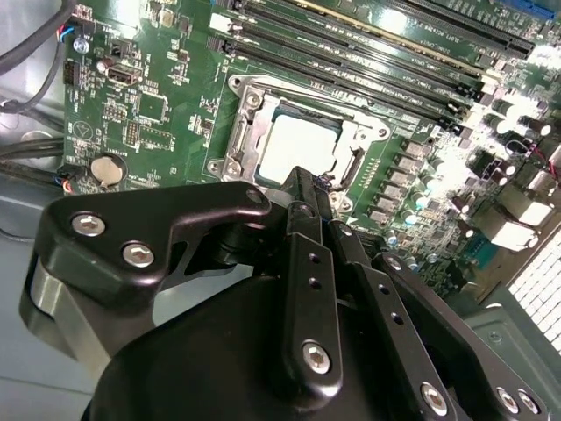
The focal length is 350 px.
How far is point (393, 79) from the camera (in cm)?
19.8
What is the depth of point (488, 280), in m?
0.25
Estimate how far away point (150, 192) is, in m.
0.09
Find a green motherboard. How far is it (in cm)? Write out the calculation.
Location: (415, 104)
Opposite edges: (65, 147), (531, 147)
Size in pixels = 531 - 65 = 466 px
True size ≈ 28.8 cm
Distance from the camera = focal length · true size / size in pixels = 350 · 28.8 / 466 = 21.6 cm
